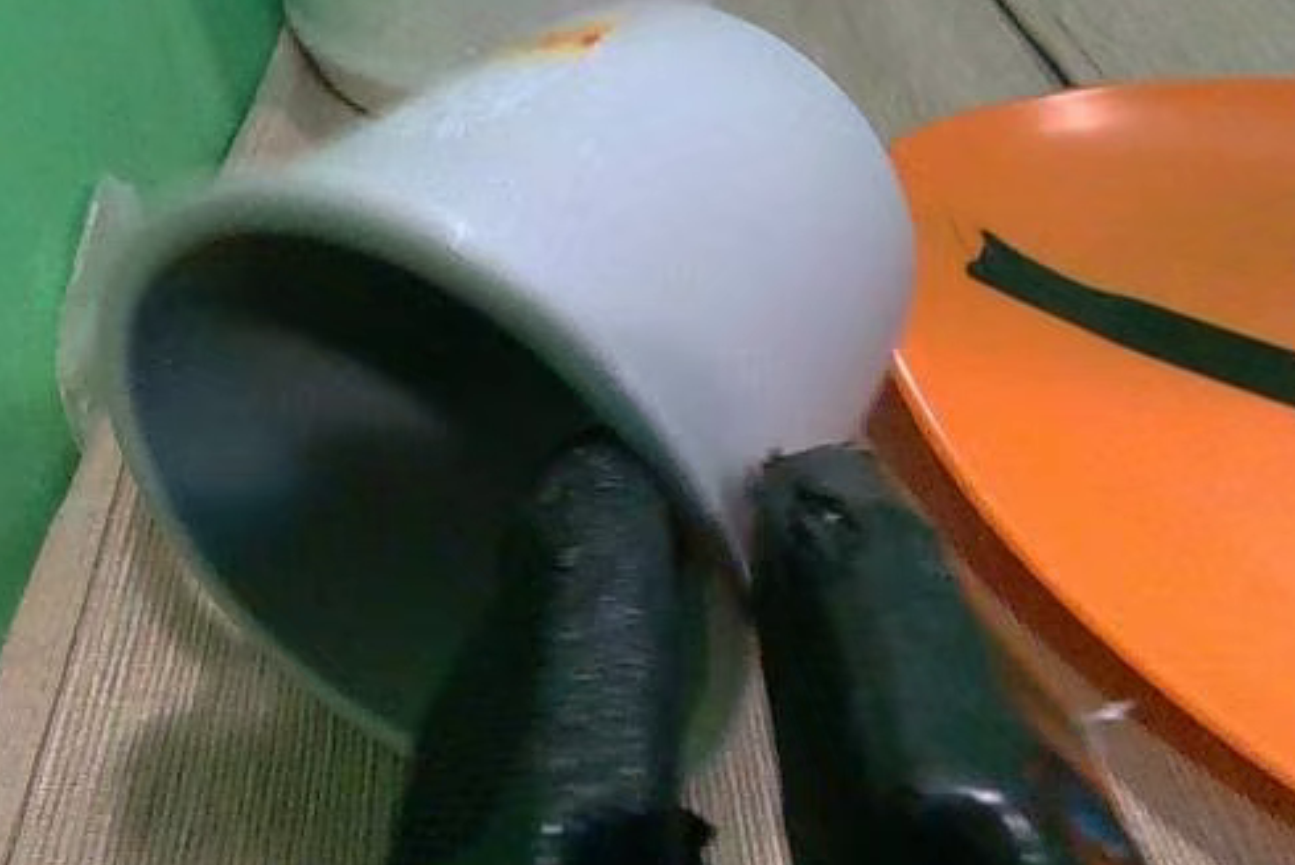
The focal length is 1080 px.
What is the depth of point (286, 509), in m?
0.148
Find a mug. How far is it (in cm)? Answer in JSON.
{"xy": [630, 231], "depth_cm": 9.8}
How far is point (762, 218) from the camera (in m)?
0.113
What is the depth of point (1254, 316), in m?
0.231
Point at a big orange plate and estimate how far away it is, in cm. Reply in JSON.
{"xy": [1259, 548], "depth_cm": 18.8}
